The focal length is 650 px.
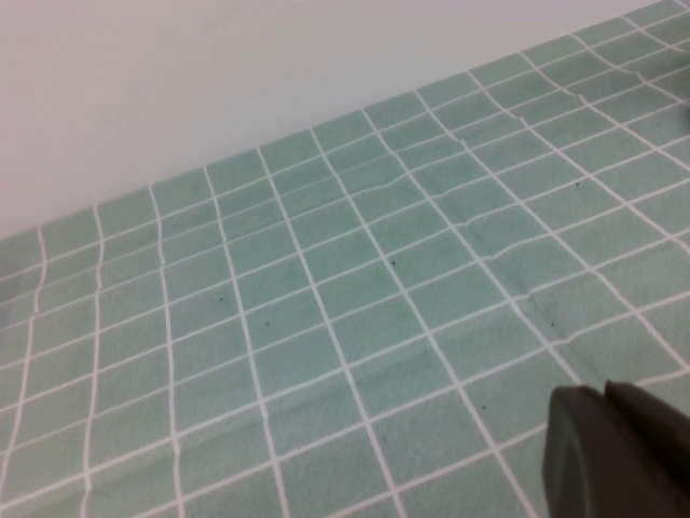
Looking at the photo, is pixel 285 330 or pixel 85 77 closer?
pixel 285 330

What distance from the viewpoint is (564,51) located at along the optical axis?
0.556 meters

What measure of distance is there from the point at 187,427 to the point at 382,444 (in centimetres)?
10.6

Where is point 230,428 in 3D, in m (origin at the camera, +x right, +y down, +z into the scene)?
(-0.060, 0.083, 0.333)

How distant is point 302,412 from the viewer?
33.0 cm

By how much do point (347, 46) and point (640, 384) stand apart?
35.5cm

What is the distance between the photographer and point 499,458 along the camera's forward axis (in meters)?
0.283

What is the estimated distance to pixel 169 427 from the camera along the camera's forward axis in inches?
13.54

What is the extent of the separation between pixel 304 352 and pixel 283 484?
0.081 meters

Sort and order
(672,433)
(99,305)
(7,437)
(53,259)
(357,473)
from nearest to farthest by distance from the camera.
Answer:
1. (672,433)
2. (357,473)
3. (7,437)
4. (99,305)
5. (53,259)

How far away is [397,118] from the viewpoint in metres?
0.543

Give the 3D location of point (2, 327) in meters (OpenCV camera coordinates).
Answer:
(-0.237, 0.042, 0.454)

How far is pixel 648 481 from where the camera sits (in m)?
0.081

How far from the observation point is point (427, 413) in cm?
31.0

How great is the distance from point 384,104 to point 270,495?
36.9 cm

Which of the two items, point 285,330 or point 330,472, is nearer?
point 330,472

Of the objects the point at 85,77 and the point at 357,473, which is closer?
the point at 357,473

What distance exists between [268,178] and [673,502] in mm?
466

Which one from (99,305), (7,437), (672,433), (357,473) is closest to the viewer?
(672,433)

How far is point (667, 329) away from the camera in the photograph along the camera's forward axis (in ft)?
1.024

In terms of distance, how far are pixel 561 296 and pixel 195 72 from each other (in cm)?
32.9

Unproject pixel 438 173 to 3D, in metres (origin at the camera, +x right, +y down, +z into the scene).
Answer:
(0.064, -0.066, 0.466)

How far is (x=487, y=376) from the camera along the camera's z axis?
0.318 metres
